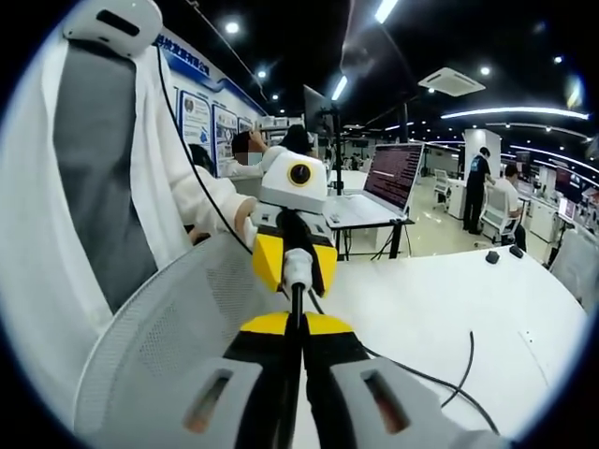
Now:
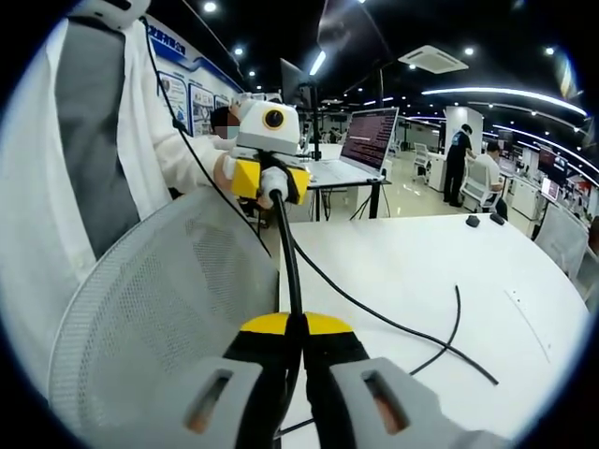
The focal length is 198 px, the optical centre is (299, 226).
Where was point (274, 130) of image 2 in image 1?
[300, 187]
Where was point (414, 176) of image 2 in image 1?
[434, 203]
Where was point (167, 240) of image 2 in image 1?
[186, 292]
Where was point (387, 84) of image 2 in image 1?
[408, 109]
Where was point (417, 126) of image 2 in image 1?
[437, 151]
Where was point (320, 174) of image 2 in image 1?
[343, 212]
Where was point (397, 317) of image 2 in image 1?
[411, 363]
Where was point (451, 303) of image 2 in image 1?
[465, 349]
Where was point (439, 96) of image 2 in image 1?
[458, 120]
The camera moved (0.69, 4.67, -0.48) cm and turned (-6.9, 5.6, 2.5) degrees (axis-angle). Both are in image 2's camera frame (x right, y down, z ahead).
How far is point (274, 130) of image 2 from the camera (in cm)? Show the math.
Match in image 1: (300, 187)
Lens distortion: too large to triangulate
Depth ≈ 21.8 cm
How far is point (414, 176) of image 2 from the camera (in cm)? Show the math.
Match in image 1: (434, 203)
Lens distortion: too large to triangulate
Depth ≈ 386.1 cm
